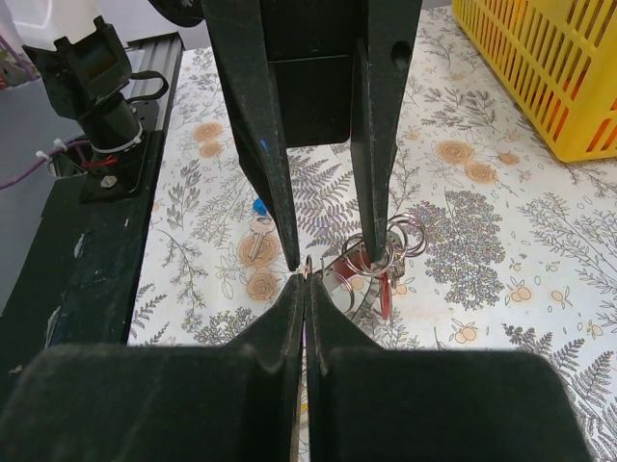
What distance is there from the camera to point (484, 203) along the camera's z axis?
14.23 inches

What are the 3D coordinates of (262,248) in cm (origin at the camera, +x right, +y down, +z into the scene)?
(-4.3, 1.3, 35.7)

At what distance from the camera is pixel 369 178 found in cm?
14.9

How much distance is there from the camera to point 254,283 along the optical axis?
334 millimetres

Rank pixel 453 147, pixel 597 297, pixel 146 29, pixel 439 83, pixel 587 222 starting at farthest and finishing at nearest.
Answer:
1. pixel 146 29
2. pixel 439 83
3. pixel 453 147
4. pixel 587 222
5. pixel 597 297

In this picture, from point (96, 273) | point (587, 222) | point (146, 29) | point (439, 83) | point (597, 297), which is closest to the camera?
point (597, 297)

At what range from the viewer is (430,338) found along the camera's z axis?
285 millimetres

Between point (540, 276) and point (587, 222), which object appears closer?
point (540, 276)

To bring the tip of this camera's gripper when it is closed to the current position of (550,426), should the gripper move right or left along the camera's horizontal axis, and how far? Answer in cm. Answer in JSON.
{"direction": "right", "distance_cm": 2.0}

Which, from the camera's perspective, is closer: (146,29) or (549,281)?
(549,281)

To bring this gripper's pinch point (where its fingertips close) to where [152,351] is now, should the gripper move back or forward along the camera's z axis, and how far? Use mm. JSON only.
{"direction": "back", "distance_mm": 115}

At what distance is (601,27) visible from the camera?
28.7 cm

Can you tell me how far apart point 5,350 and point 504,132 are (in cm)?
53.5

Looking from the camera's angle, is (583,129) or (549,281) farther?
(583,129)

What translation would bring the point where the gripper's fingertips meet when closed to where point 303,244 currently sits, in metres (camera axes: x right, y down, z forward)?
(-0.004, -0.010, 0.206)

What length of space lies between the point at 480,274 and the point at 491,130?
201 millimetres

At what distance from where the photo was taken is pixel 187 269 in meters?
0.352

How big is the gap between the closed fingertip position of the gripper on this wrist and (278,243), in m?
0.212

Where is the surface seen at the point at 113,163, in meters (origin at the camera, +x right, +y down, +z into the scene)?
(-0.238, -0.088, 0.459)

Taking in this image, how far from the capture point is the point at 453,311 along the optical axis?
296mm

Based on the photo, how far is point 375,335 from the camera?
0.954 feet

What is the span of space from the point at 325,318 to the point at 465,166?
1.153 feet

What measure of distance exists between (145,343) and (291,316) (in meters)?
0.257

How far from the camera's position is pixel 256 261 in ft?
1.144

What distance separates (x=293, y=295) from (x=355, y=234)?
0.243 meters

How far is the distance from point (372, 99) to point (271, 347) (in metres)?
0.104

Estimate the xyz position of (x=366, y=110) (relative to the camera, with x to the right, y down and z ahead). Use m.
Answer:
(0.022, -0.048, 0.144)
